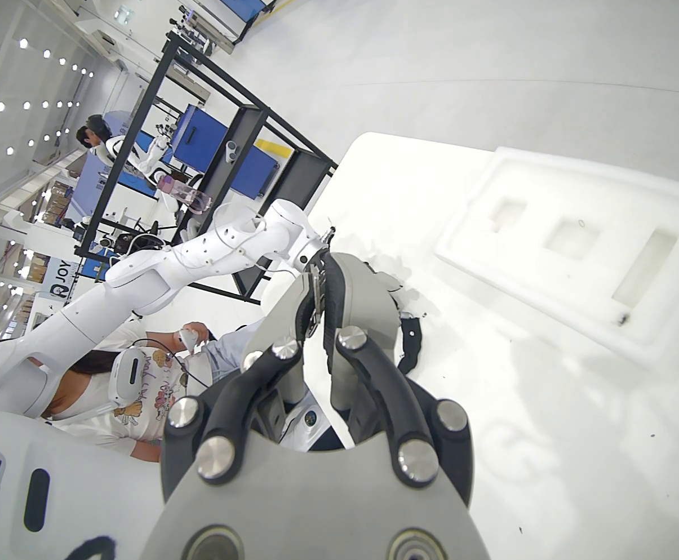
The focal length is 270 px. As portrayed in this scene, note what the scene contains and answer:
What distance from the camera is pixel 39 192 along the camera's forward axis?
12.244 ft

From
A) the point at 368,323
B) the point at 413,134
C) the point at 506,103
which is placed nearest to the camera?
the point at 368,323

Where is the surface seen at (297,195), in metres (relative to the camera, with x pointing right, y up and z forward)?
(-0.206, 0.403, 1.263)

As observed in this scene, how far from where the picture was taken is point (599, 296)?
30.9cm

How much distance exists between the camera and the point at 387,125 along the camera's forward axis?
1.593 meters

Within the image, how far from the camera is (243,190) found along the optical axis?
2229 millimetres

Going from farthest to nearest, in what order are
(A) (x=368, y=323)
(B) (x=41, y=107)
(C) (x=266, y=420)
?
1. (B) (x=41, y=107)
2. (A) (x=368, y=323)
3. (C) (x=266, y=420)

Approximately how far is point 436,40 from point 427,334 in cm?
191.1

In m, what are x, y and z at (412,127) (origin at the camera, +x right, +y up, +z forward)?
(0.400, 0.844, 1.449)

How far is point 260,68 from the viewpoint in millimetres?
3688

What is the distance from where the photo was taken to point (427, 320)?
0.476 m

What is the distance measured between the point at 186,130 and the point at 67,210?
342.7 centimetres

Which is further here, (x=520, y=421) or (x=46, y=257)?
(x=46, y=257)

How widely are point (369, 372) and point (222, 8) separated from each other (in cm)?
661.1

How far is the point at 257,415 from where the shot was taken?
71 millimetres

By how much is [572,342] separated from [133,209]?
5.465 meters

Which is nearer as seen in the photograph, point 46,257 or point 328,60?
point 328,60

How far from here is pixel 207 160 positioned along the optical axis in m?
1.950

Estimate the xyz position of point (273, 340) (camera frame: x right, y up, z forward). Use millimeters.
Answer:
(-23, -20, 92)

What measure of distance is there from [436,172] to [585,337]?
37.4 cm

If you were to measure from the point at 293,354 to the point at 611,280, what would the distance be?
40.2 cm

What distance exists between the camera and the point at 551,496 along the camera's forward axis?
30.8 centimetres

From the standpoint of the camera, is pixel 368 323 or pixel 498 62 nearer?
pixel 368 323
